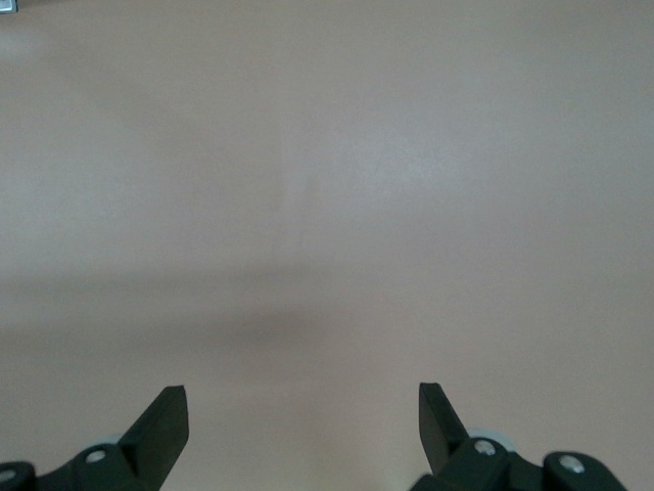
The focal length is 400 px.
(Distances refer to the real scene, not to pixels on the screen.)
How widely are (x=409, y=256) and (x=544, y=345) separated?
0.910 feet

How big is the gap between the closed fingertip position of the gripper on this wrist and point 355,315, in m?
0.51

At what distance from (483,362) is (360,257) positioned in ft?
0.92

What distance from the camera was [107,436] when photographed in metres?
0.71

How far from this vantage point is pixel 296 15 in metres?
0.62

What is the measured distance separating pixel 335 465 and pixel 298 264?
370 mm

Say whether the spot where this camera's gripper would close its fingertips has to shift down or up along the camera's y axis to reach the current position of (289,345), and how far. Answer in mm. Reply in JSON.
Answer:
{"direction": "down", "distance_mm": 109}

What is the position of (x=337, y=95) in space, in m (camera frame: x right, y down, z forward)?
(0.013, -0.242, 0.631)

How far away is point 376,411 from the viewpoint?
2.264 feet

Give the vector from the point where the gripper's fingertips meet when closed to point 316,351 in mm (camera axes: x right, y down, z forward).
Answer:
(-12, 120, 517)

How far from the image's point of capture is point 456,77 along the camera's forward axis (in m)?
0.62

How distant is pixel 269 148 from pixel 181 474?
604mm

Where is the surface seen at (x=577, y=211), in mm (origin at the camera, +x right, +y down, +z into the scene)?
(405, -58, 639)

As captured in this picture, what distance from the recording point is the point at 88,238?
2.202ft

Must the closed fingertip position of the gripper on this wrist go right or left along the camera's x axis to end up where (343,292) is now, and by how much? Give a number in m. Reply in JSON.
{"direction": "right", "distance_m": 0.035}

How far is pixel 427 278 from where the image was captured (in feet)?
2.17

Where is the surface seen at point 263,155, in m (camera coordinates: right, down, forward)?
(-0.108, -0.149, 0.646)

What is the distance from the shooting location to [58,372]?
700 mm

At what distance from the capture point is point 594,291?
0.65 metres

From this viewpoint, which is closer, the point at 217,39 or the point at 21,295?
the point at 217,39

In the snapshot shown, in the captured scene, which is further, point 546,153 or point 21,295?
point 21,295

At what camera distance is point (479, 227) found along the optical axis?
64.8 cm

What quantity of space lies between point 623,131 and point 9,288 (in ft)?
3.48

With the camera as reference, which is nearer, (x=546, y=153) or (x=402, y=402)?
(x=546, y=153)

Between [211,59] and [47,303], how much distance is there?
504mm
